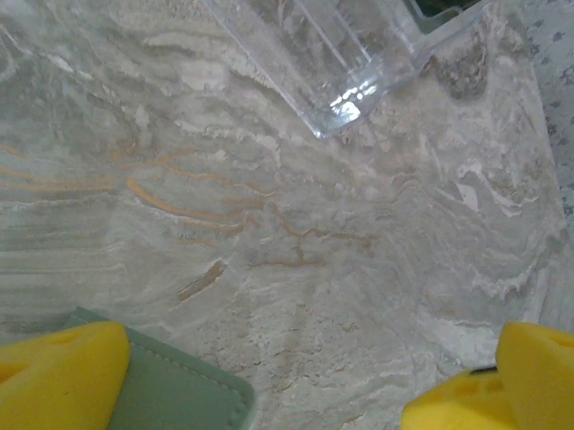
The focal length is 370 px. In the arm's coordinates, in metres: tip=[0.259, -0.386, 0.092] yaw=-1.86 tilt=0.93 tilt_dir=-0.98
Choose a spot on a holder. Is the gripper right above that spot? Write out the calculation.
Holder: pixel (180, 392)
Spot straight below the gripper: (190, 322)
Offset right in the picture ≈ 0.000 m
Offset up in the picture ≈ -0.027 m
Picture right, in the arm's axes = (cos(yaw), sin(yaw)) = (cos(-1.86), sin(-1.86)) = (-0.285, -0.958)
Picture up, in the arm's axes = (-sin(yaw), cos(yaw)) = (0.958, -0.285)
Move = offset right × picture right + offset up × picture up = 0.000 × (-0.285, -0.958) + (-0.027) × (0.958, -0.285) = (-0.026, 0.008) m
Goal = tip + move = (0.259, -0.386) + (-0.026, 0.008) = (0.233, -0.378) m
Length of the move = √((-0.026)² + 0.008²) = 0.027 m
Lined up (within 0.02 m)? 0.027 ≥ 0.02, so no
